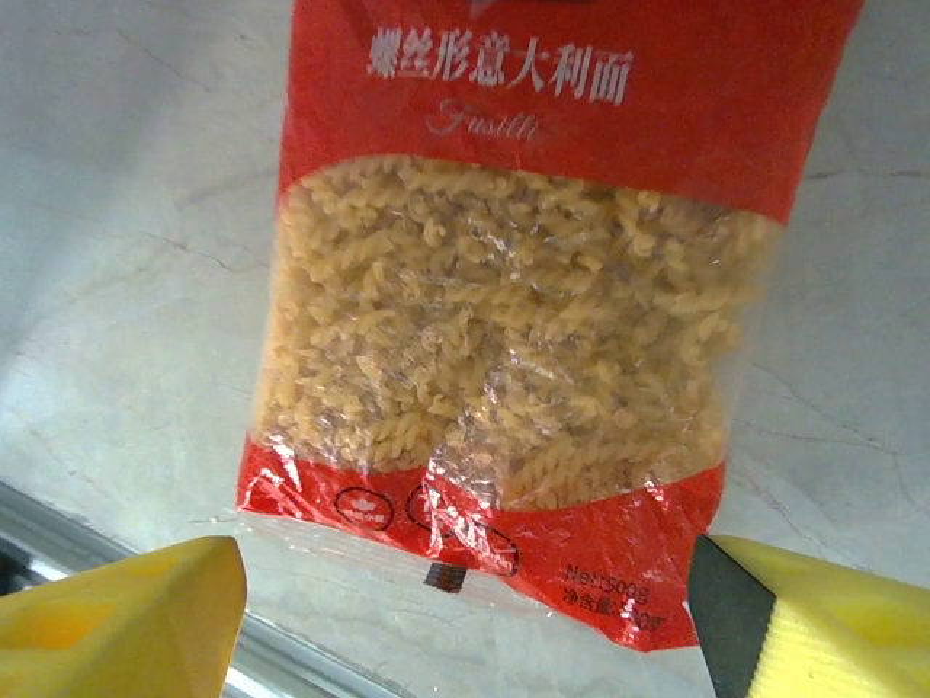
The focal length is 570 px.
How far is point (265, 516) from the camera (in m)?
0.248
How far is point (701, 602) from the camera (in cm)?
8.9
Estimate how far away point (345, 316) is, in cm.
18.1
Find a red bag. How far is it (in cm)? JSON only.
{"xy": [538, 195], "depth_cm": 16.1}
